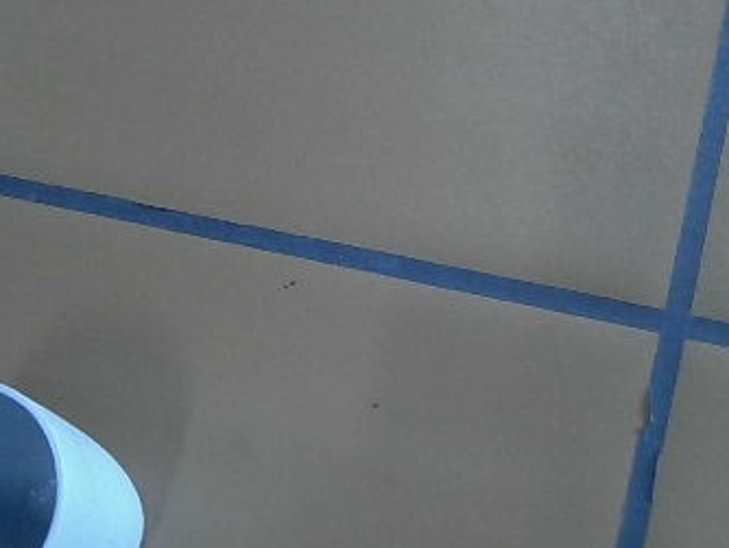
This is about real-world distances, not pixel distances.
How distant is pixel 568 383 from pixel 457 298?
0.057 m

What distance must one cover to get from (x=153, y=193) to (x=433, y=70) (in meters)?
0.136

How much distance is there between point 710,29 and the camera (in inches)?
17.30

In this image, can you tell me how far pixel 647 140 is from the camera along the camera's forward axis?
1.403 ft

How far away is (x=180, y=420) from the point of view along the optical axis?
1.374ft

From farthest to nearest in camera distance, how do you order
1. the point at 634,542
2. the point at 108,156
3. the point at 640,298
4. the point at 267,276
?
the point at 108,156
the point at 267,276
the point at 640,298
the point at 634,542

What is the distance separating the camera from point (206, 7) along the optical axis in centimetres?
48.1

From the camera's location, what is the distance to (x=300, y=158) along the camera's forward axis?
0.448 m

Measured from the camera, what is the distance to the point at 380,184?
439mm

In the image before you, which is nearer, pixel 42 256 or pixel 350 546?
pixel 350 546

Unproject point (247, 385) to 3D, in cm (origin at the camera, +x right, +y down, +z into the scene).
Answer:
(-4.8, 4.6, 41.9)

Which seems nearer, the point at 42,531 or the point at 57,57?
the point at 42,531

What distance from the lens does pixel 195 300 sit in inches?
17.10

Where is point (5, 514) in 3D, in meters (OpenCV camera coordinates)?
(-0.144, 0.097, 0.406)

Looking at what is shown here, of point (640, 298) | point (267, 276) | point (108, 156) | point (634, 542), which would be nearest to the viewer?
point (634, 542)

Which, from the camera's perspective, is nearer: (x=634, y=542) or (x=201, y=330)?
(x=634, y=542)

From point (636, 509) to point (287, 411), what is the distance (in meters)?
0.143

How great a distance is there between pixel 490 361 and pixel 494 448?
35 millimetres

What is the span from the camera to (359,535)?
1.290 feet

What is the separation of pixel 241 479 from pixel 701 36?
0.272 meters

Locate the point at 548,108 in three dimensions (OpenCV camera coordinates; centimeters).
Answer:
(8.0, -7.2, 43.9)

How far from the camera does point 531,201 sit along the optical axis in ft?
1.398

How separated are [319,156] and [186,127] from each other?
64mm
